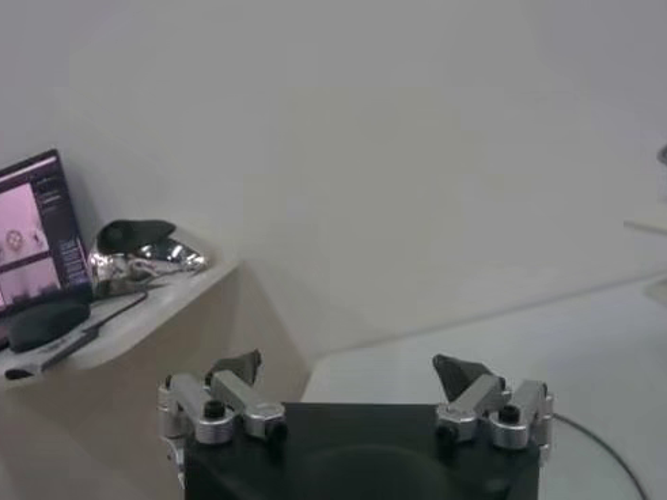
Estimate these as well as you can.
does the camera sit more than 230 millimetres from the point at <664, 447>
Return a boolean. true
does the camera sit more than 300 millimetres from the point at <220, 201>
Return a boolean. true
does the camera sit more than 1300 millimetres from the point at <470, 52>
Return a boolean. false
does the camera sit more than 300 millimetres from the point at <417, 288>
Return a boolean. true
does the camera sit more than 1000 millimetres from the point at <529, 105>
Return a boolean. false
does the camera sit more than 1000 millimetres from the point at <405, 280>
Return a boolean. false
